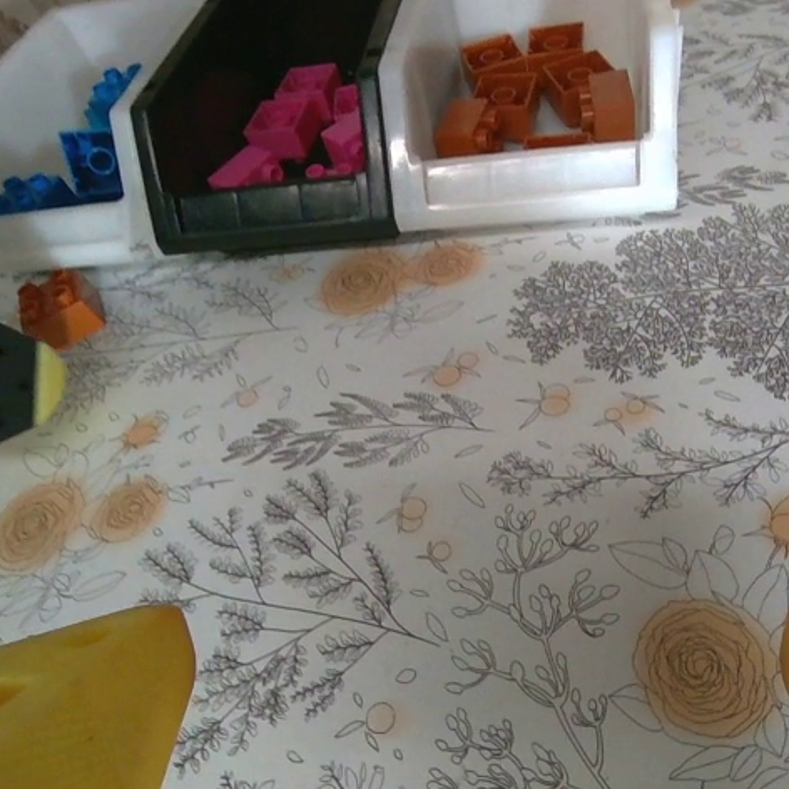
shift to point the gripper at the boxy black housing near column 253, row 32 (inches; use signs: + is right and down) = -5, -4
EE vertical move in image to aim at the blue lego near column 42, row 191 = up
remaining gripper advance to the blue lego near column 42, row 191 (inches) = 11
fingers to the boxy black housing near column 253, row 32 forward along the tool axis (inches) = 14
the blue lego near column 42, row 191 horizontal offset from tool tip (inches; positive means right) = -9
